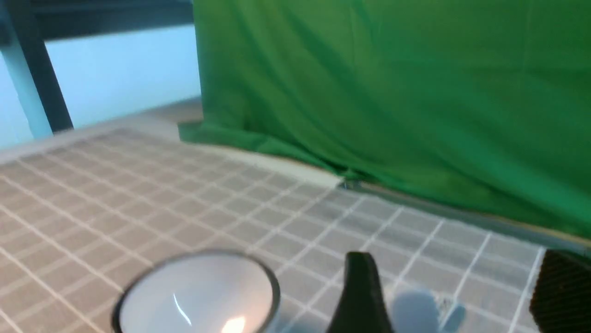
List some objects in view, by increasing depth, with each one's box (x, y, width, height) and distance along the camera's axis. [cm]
1. white bowl: [112, 250, 168, 83], 33.3 cm
2. green cloth: [180, 0, 411, 239], 45.0 cm

